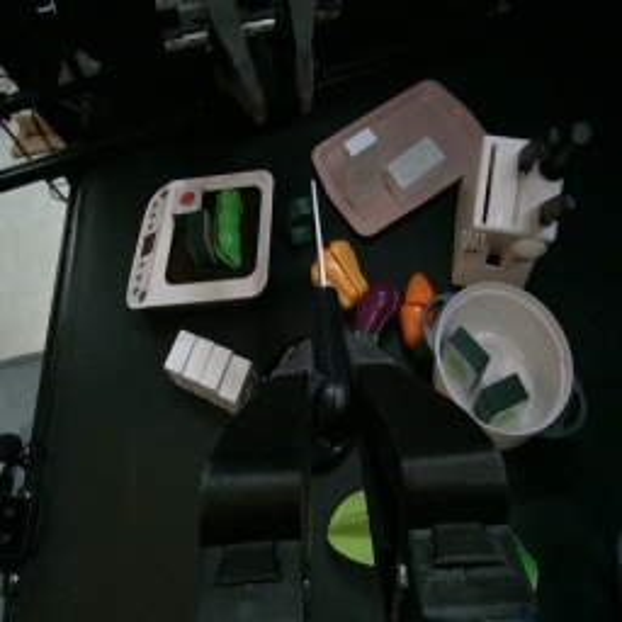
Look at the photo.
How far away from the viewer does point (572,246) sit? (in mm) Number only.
459
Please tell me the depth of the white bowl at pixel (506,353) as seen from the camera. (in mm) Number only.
403
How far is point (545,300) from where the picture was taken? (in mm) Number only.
432
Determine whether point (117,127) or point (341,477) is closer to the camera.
point (341,477)
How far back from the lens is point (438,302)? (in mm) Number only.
396
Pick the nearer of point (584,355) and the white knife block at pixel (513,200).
white knife block at pixel (513,200)
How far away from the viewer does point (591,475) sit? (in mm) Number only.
352
